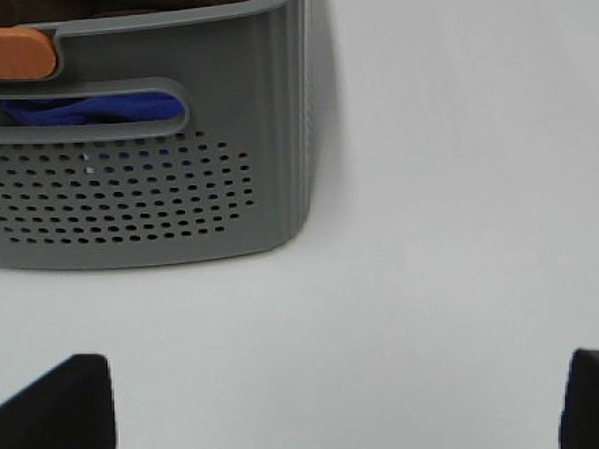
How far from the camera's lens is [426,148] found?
0.515 metres

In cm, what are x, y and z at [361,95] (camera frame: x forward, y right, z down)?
(56.0, 5.2, -10.8)

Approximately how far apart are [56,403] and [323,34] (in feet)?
1.844

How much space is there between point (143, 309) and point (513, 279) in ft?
0.779

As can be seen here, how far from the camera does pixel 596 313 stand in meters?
0.408

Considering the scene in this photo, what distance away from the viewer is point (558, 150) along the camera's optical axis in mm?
506

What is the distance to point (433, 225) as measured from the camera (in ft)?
1.519

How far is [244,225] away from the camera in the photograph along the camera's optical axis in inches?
16.65

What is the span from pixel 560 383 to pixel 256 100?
234 mm

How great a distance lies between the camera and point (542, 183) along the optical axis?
1.589ft

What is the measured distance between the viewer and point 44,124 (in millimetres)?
366

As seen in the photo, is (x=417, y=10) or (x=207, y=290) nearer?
(x=207, y=290)

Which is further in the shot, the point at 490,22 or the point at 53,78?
the point at 490,22

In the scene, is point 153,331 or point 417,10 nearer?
point 153,331

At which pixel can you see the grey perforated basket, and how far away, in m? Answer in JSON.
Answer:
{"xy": [123, 184], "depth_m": 0.381}

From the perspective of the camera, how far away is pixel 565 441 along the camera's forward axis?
0.386 ft

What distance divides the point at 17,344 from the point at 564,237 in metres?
0.357

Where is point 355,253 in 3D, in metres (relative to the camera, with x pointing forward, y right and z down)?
(0.451, 0.038, 0.020)

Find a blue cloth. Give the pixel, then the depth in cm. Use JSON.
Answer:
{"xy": [94, 108], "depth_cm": 35.6}
